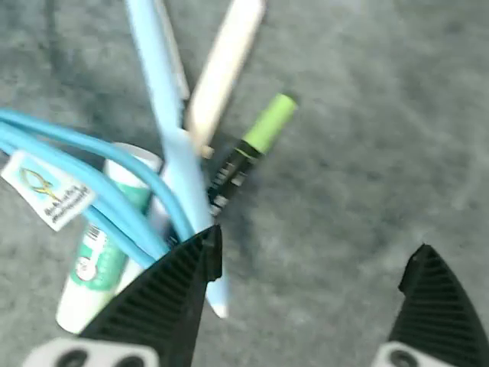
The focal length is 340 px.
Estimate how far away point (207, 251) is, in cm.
11.8
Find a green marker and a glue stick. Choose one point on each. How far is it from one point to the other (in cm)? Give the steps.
Green marker: pixel (257, 141), depth ≈ 14.7 cm
Glue stick: pixel (94, 277), depth ≈ 14.5 cm
Difference in the image plane ≈ 8.9 cm
Depth difference = 14.7 − 14.5 = 0.2 cm
Distance = √(difference in the image plane² + depth difference²) = √(8.9² + 0.2²) = 8.9 cm
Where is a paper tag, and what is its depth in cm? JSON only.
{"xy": [46, 183], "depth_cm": 13.2}
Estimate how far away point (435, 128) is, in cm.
15.5
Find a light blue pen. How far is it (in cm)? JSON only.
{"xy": [182, 170], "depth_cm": 13.9}
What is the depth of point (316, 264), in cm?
16.5
